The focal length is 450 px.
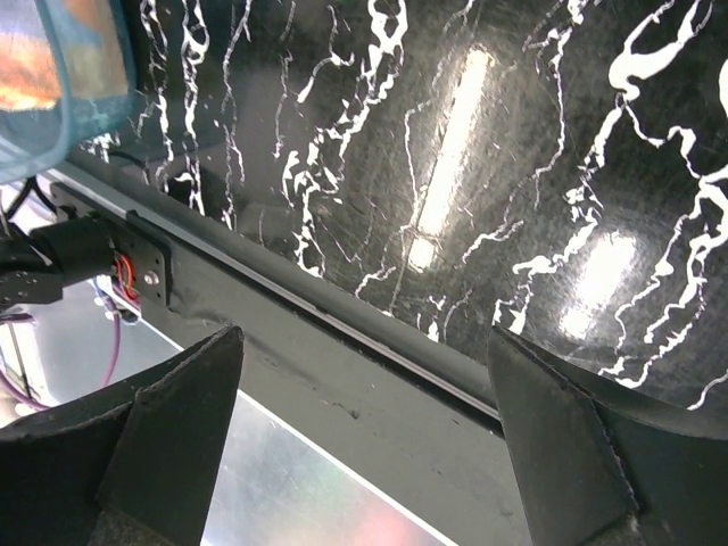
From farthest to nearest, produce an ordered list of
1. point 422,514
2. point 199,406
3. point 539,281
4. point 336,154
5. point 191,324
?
point 191,324 > point 422,514 > point 336,154 > point 539,281 > point 199,406

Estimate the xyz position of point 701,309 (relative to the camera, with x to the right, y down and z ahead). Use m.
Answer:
(0.157, 0.015, 0.208)

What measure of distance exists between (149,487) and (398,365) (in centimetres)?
25.3

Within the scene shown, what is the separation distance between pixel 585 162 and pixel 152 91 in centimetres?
33.3

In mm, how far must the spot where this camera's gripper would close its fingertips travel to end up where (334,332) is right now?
204

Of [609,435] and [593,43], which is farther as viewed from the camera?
[593,43]

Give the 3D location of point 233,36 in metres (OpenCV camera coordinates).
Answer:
(-0.092, -0.164, 0.300)

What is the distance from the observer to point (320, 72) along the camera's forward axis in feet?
0.898

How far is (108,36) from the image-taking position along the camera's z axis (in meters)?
0.337

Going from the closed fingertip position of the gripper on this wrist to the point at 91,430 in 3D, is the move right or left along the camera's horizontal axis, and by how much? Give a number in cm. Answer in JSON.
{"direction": "left", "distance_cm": 4.1}

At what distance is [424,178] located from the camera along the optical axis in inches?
10.27

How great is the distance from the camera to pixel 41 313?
26.32 inches

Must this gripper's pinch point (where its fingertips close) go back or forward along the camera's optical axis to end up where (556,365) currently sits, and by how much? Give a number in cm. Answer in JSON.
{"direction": "back", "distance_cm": 4.5}

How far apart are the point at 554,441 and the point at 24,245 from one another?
44.4cm

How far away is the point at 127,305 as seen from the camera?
509 mm

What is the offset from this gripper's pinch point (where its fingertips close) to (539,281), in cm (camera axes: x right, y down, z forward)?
(9.6, -1.7, 9.6)

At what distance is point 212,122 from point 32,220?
0.369 metres

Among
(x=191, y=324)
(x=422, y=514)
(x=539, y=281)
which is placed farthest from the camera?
(x=191, y=324)

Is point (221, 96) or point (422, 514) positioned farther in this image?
point (422, 514)

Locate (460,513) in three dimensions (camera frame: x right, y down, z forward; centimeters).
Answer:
(6.9, 17.8, 33.4)

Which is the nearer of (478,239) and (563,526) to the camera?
(563,526)

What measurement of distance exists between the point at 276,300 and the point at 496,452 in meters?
0.203

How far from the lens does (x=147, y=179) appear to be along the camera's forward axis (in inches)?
16.12

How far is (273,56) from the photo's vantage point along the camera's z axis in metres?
0.288

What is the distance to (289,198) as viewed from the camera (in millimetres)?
323

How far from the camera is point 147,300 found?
47.7 cm
